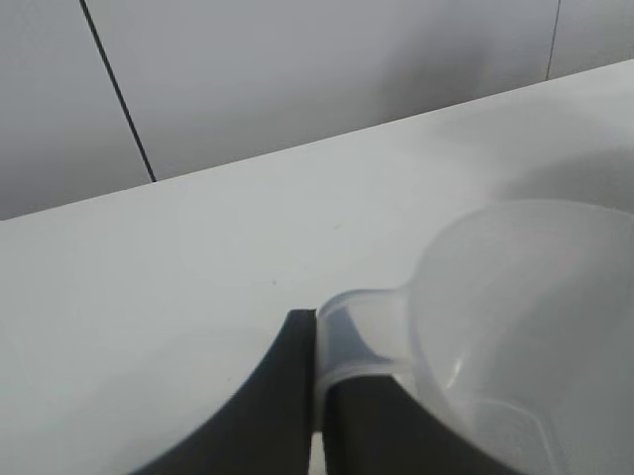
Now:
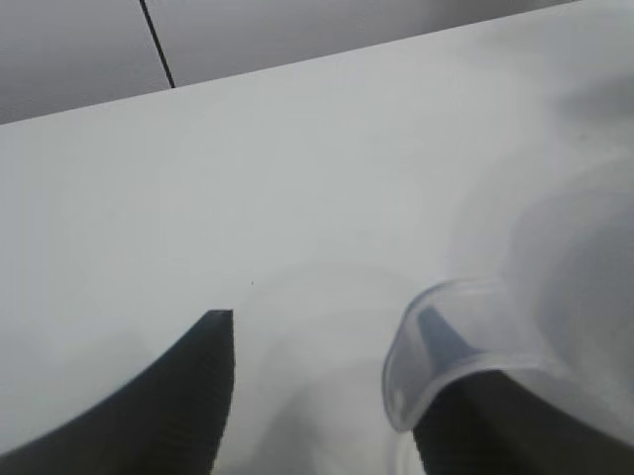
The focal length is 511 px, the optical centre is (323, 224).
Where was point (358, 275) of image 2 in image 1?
hidden
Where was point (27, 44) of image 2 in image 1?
[16, 150]
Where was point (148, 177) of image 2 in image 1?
[133, 278]
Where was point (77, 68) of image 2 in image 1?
[63, 169]
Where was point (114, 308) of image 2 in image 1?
[103, 413]
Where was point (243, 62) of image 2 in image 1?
[219, 156]
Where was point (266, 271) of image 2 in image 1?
[246, 369]
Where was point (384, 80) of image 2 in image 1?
[349, 175]
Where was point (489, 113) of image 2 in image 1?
[442, 206]
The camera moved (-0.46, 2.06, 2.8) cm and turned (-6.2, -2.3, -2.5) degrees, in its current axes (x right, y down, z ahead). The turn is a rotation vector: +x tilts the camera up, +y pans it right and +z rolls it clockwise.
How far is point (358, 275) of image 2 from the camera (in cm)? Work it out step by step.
In image 1: hidden, so can't triangulate
Estimated depth ≈ 21.8 cm
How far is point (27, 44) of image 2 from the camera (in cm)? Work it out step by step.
In image 1: (16, 150)
Lens distortion: small
Without the rotation = (16, 150) rotated by (6.2, 2.3, 2.5) degrees = (41, 82)
Disparity in y = 82 − 44 = 38 px
Pixels from centre = 82 − 224 = -142 px
Depth = (focal length × move down − pixels from centre × move ahead) ÷ disparity = (511 × 2.06 − (-142) × 2.8) ÷ 38 = (1052.66 − (-397.6)) ÷ 38 = 1450.26 ÷ 38 = 38.2 cm
